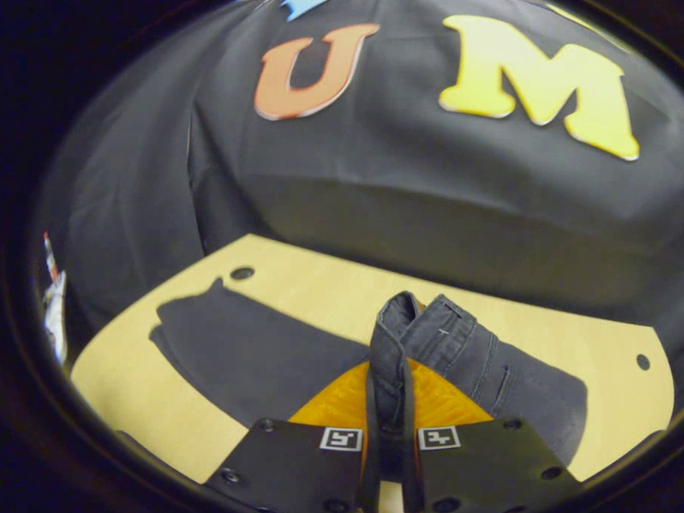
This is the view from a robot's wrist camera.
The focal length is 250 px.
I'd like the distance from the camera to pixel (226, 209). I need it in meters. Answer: I'd say 0.64m.
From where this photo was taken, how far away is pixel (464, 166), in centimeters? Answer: About 31cm.
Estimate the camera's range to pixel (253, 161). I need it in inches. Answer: Pixel (253, 161) sits about 21in away.
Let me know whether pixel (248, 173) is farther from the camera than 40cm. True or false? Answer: true
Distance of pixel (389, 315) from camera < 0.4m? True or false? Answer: true
